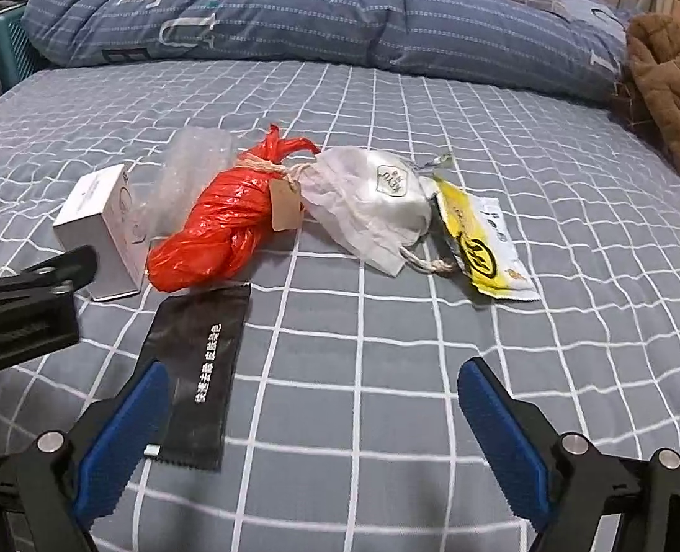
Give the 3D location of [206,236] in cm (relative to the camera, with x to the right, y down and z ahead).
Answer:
(-7.9, -2.3, 21.8)

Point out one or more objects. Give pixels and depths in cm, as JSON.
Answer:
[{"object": "bed", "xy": [494, 353], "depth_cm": 22.3}, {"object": "black sachet", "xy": [201, 366], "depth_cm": 19.3}, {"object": "white pouch", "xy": [373, 208], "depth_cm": 27.9}, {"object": "yellow packet", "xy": [485, 251], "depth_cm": 27.6}, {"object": "red plastic bag", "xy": [218, 232], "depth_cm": 22.2}]

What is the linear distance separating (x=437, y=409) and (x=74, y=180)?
406 mm

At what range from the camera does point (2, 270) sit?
0.226m

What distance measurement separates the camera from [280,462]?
0.161 meters

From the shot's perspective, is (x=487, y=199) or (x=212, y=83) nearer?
(x=487, y=199)

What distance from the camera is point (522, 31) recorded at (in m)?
0.613

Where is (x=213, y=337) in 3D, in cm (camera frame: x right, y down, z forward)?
(-7.1, 3.5, 20.6)

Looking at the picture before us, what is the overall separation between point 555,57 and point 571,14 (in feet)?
0.568

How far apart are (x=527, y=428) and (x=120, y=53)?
1.050 meters

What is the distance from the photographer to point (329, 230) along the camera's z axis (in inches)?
11.00

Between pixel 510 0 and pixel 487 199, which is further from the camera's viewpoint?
pixel 510 0

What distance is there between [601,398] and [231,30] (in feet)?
2.794

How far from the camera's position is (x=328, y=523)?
5.70 inches

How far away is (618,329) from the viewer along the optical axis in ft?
0.791

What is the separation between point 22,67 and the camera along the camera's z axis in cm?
71.0

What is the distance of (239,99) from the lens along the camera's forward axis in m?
0.532
